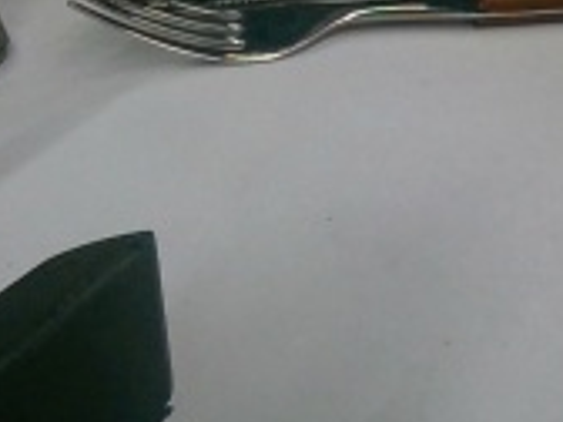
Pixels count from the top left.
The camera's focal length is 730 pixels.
[request] is pixel (x=460, y=122) behind pixel (x=316, y=323) depth-wise
A. No
B. Yes
[reply] B
[request] I need to know if pixel (x=507, y=78) is closer than 50 centimeters to the camera.
A. No
B. Yes
[reply] B
[request] Depth of pixel (x=192, y=286) from the viewer?
A. 23 centimeters
B. 11 centimeters
C. 16 centimeters
[reply] C
[request] is the camera less than 30 centimeters away from pixel (x=45, y=55)
A. No
B. Yes
[reply] B
